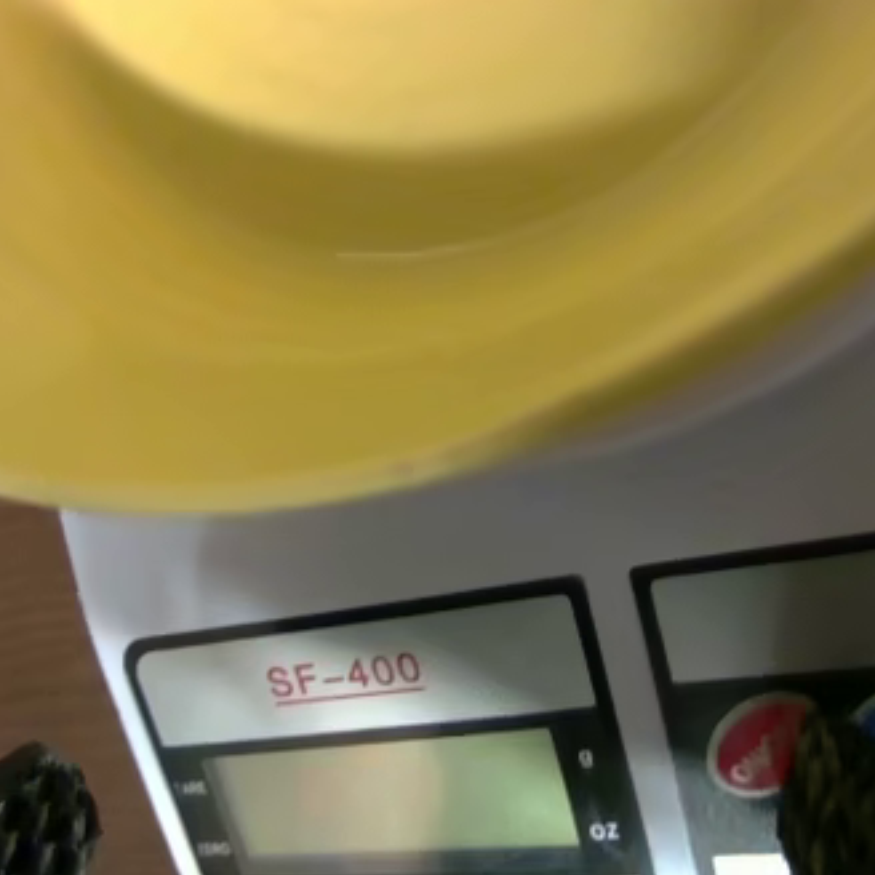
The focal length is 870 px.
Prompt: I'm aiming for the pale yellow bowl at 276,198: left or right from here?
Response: left

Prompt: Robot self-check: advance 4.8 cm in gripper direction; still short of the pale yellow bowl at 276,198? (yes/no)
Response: no

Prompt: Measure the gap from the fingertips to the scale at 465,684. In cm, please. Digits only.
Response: 2

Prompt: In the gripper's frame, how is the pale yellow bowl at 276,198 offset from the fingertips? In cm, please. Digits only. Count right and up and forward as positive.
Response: -1, 6, 2

